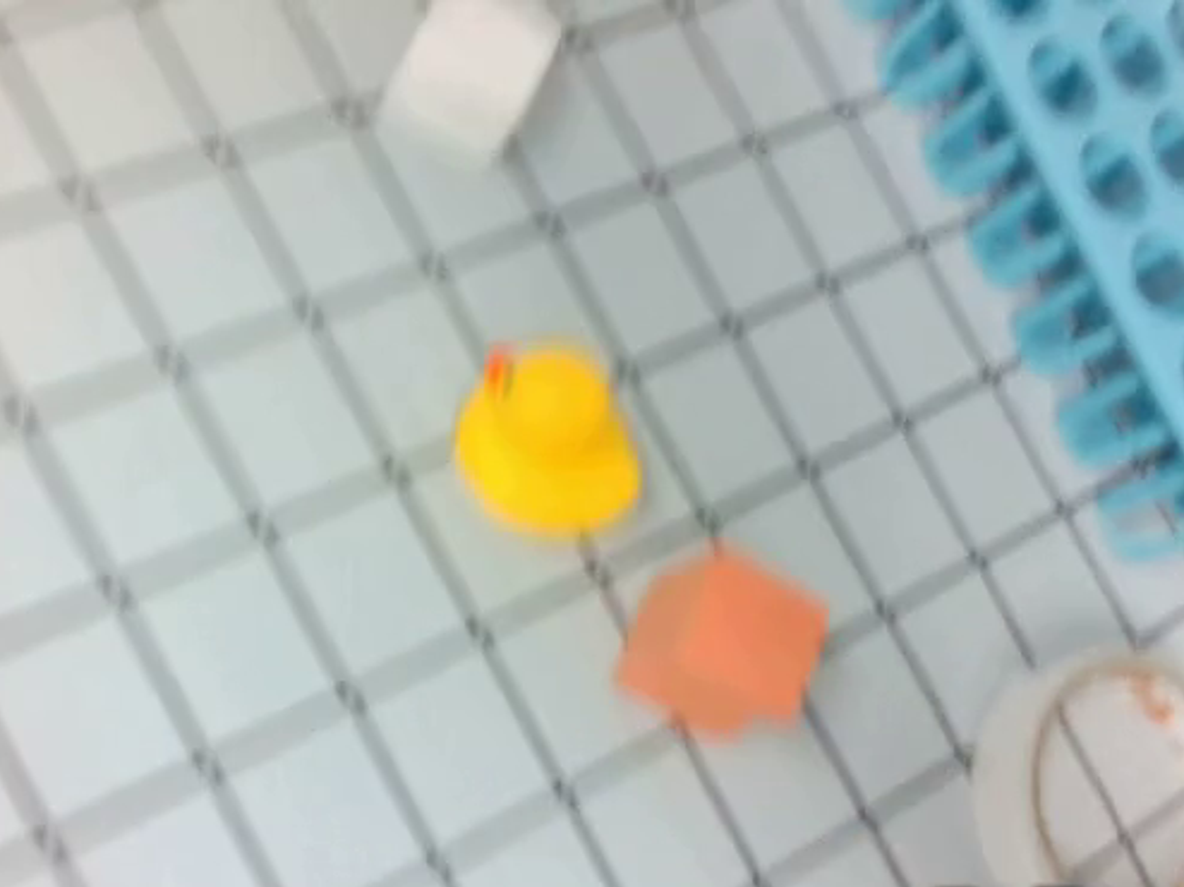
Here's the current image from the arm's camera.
For a person standing opposite the camera and facing it, which side of the yellow rubber duck is the orange cube located at 725,641 on from their point of view, right or left? Answer: Left.
Exchanging the yellow rubber duck with the orange cube located at 725,641, does the orange cube located at 725,641 travel toward the image's right or left side? Answer: Left.
